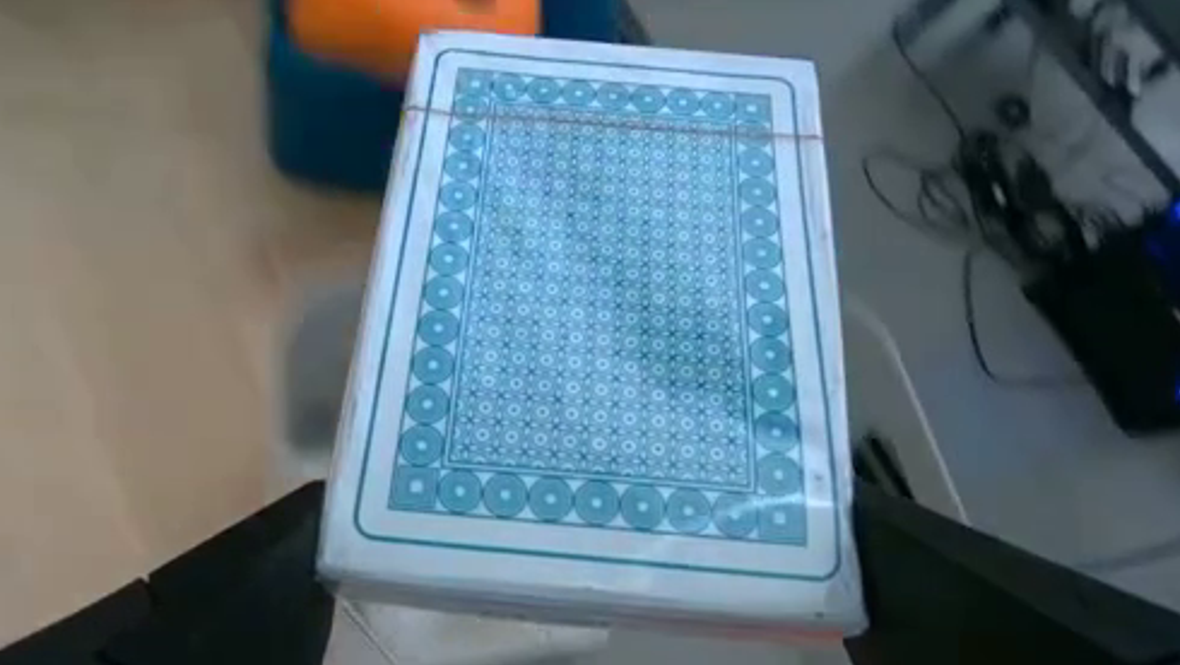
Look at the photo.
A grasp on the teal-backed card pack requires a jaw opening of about 6.4 cm.
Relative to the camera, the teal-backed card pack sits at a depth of 9.7 cm.
